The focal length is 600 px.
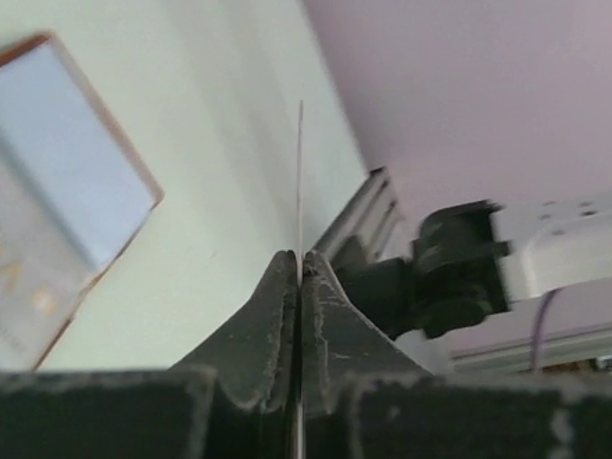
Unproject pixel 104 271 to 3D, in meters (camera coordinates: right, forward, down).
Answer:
(-0.093, 0.278, 0.019)

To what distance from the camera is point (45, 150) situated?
0.258 metres

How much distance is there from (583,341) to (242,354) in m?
0.765

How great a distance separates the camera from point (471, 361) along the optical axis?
77.3 cm

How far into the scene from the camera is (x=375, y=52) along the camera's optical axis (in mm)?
747

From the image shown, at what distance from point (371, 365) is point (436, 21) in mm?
705

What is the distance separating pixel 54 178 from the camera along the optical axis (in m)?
0.260

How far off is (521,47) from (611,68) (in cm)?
10.4

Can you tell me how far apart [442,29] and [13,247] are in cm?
61.3

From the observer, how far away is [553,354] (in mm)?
763

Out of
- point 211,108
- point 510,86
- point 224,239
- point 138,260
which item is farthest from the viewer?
point 510,86

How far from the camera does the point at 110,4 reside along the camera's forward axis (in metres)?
0.350

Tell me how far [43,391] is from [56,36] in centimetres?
30.7

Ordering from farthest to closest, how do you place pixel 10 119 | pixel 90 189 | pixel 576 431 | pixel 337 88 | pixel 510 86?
1. pixel 337 88
2. pixel 510 86
3. pixel 90 189
4. pixel 10 119
5. pixel 576 431

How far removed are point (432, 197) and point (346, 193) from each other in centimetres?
19.1

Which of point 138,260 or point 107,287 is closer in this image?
point 107,287

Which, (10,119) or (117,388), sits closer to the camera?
(117,388)

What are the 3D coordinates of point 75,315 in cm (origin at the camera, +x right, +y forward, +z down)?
(-10.1, 26.4, 3.8)

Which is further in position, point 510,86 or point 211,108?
point 510,86

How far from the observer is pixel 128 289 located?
300 mm

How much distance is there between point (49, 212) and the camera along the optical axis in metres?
0.252

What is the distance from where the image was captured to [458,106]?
743 millimetres

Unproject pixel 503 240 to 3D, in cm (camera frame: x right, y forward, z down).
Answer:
(14.5, 44.0, 0.8)
